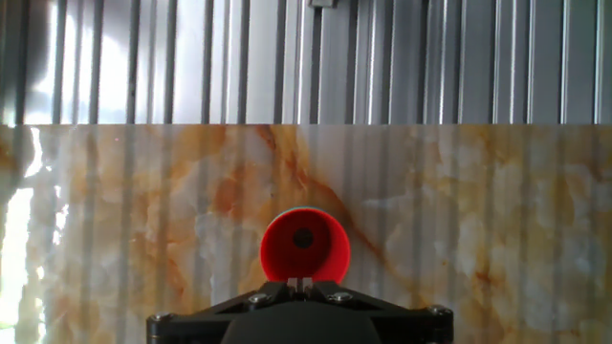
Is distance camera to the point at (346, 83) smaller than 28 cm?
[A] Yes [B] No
B
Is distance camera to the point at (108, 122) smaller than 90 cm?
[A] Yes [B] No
A
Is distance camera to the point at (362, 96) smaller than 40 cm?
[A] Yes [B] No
B
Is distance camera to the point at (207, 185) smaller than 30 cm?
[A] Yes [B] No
B
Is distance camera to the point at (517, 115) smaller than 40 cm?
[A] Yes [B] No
B
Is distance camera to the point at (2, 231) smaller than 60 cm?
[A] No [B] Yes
B
